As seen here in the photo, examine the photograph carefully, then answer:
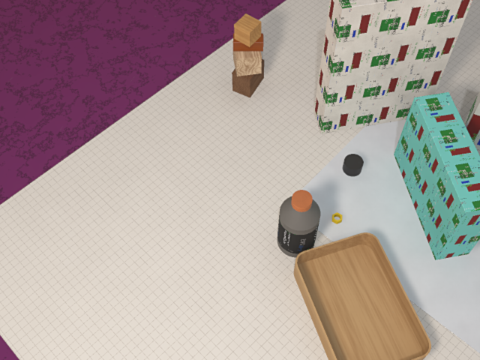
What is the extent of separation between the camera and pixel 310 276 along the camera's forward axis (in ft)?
3.077

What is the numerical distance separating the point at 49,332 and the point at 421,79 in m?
0.727

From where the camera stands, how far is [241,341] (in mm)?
888

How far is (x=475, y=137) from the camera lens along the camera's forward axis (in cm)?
98.7

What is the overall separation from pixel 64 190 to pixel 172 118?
0.778ft

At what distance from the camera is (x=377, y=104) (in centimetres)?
104.7

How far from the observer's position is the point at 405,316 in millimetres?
902

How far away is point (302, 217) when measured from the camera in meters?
0.870

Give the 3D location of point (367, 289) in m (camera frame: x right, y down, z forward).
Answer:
(0.198, 0.171, 0.925)

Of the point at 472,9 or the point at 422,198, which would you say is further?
the point at 472,9

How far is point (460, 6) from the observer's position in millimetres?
881

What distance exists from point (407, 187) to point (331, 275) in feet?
0.709

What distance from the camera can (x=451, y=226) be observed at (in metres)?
0.872

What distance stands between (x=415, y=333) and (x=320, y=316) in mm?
141

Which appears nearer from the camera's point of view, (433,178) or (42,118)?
(433,178)

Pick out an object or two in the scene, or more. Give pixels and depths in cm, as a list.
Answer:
- box (441, 175): 87.7 cm
- cube (247, 62): 107.3 cm

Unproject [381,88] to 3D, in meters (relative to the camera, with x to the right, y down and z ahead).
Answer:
(0.240, -0.155, 1.011)

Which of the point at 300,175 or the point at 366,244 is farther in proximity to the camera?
the point at 300,175
